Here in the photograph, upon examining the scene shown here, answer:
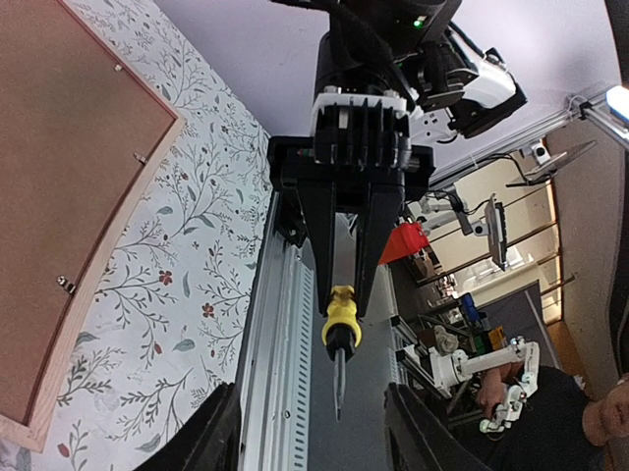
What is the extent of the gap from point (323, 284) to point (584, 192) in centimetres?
429.5

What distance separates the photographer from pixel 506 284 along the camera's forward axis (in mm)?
4444

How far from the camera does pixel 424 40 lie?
0.185m

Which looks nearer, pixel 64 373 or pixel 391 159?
pixel 391 159

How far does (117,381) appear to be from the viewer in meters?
0.225

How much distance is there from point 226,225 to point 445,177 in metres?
0.614

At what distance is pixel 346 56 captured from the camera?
200mm

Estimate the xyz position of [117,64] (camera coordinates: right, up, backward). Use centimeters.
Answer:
(-25.6, 22.0, -35.3)

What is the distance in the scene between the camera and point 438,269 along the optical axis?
510.0cm

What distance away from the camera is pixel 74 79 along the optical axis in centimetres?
28.3

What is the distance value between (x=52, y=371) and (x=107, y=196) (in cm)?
17.3

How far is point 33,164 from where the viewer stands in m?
0.217

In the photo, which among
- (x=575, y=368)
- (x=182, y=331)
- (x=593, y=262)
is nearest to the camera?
(x=182, y=331)

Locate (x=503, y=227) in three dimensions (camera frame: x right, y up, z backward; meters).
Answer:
(0.458, 0.009, -0.709)

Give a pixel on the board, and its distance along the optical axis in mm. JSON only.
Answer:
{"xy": [59, 196], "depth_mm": 232}

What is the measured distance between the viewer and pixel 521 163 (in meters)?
0.754

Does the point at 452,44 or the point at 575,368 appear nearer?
the point at 452,44

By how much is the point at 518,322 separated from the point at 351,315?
3699 millimetres
